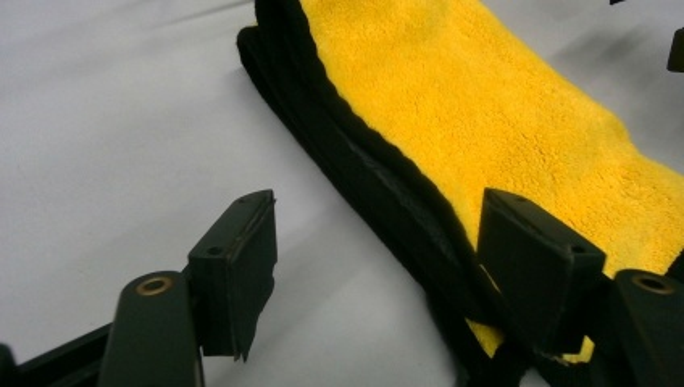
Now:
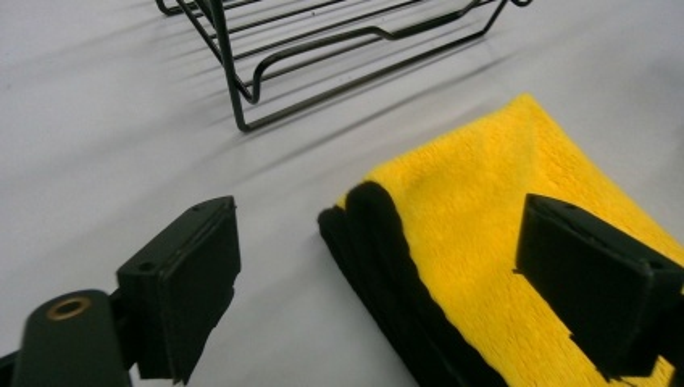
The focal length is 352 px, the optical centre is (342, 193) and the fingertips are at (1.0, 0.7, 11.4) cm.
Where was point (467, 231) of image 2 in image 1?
[378, 57]
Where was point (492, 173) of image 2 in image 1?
[404, 13]
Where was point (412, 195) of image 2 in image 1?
[324, 15]
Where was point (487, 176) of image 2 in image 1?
[400, 15]
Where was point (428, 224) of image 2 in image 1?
[340, 46]
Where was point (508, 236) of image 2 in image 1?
[419, 68]
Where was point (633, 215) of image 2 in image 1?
[533, 62]
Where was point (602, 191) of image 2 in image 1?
[508, 42]
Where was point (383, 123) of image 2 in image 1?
out of view
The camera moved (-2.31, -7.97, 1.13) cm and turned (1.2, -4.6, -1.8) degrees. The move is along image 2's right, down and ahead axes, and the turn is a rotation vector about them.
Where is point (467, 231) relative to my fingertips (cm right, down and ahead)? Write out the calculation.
Same point in image 1: (378, 57)
Lens distortion: small
With the camera's turn undone = (378, 57) rotated by (-1.2, 4.6, 1.8) degrees = (411, 65)
Disparity in y = 65 - 231 = -166 px
Pixels from centre = 65 - 193 = -128 px
Depth = (focal length * move down - pixels from centre * move ahead) / disparity = (352 * (-7.97) - (-128) * 1.13) / (-166) = (-2805.44 - (-144.64)) / (-166) = -2660.8 / (-166) = 16.0 cm
Right of the camera = (x - centre x) * depth / focal length = (467 - 342) * 16.0 / 352 = 5.7 cm
Down from the camera = (y - centre y) * depth / focal length = (231 - 193) * 16.0 / 352 = 1.7 cm
Offset = (right, down, depth) - fingertips = (5.7, 1.7, 16.0) - (1.0, 0.7, 11.4) = (4.7, 1.0, 4.6) cm
Between the fingers? no
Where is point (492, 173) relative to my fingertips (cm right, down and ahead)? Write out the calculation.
Same point in image 1: (404, 13)
Lens distortion: small
With the camera's turn undone = (404, 13) rotated by (-1.2, 4.6, 1.8) degrees = (438, 22)
Disparity in y = 22 - 173 = -151 px
Pixels from centre = 22 - 193 = -171 px
Depth = (focal length * move down - pixels from centre * move ahead) / disparity = (352 * (-7.97) - (-171) * 1.13) / (-151) = (-2805.44 - (-193.23)) / (-151) = -2612.21 / (-151) = 17.3 cm
Right of the camera = (x - centre x) * depth / focal length = (492 - 342) * 17.3 / 352 = 7.4 cm
Down from the camera = (y - centre y) * depth / focal length = (173 - 193) * 17.3 / 352 = -1.0 cm
Offset = (right, down, depth) - fingertips = (7.4, -1.0, 17.3) - (1.0, 0.7, 11.4) = (6.4, -1.7, 5.9) cm
Between the fingers? no
